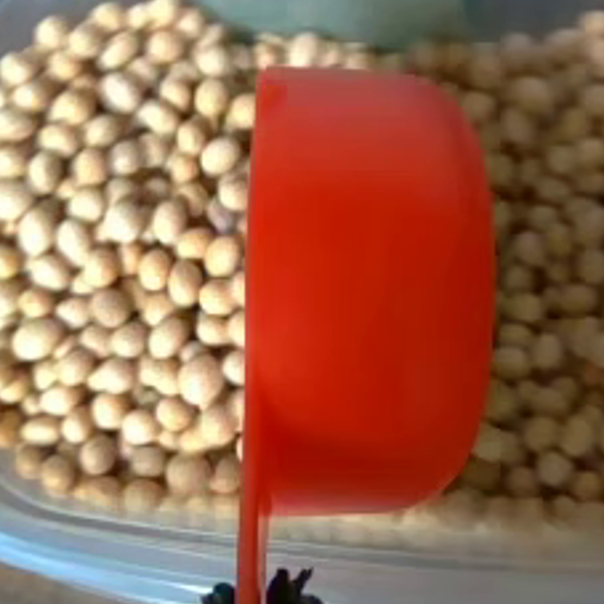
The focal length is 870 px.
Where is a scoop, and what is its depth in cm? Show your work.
Location: (371, 216)
Edges: (249, 362), (488, 371)
Size in the image = sqrt((488 - 249)**2 + (371 - 362)**2) = 239 px
True size ~ 2.8 cm
Depth = focal length * true size / size in the image = 870 * 2.8 / 239 = 10.2 cm
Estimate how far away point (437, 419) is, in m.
0.100
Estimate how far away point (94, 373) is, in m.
0.154
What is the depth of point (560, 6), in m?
0.150
